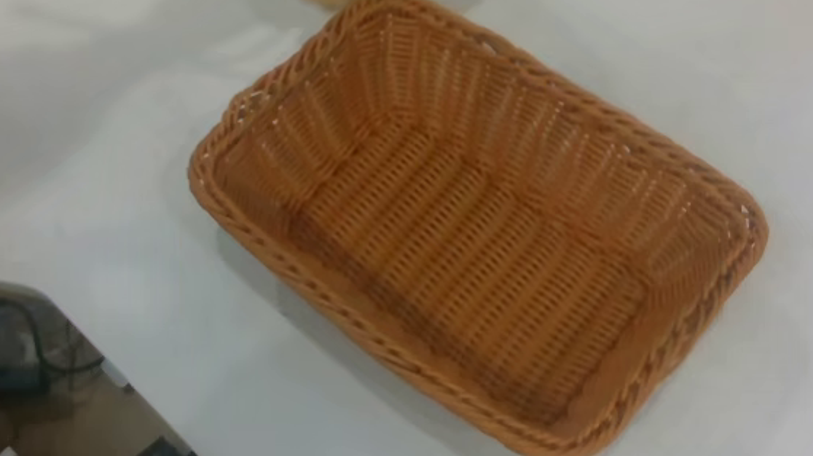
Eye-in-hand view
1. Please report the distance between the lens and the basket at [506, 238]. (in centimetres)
Maybe 59.0 centimetres.
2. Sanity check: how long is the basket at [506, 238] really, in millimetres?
Roughly 297 millimetres.
